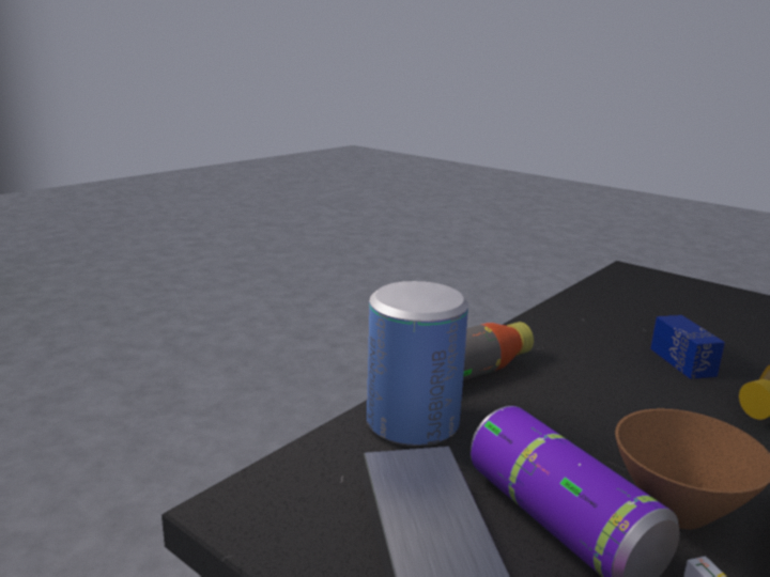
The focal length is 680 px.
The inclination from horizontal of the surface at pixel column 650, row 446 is 59 degrees.
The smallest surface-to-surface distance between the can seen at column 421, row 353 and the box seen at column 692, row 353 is 241 mm.
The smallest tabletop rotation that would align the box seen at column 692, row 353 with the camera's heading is 13 degrees.
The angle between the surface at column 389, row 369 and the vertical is 0 degrees.
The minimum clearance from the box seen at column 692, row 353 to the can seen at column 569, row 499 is 228 mm.
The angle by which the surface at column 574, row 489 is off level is 41 degrees.
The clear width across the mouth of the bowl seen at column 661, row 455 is 91 mm.
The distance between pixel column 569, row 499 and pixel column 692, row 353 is 300 mm.
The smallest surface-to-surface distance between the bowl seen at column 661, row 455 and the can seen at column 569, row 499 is 11 mm.
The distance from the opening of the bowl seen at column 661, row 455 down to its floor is 48 mm.
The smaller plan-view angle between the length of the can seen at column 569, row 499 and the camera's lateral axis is 59 degrees.
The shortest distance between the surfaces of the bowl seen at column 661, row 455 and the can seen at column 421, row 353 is 116 mm.
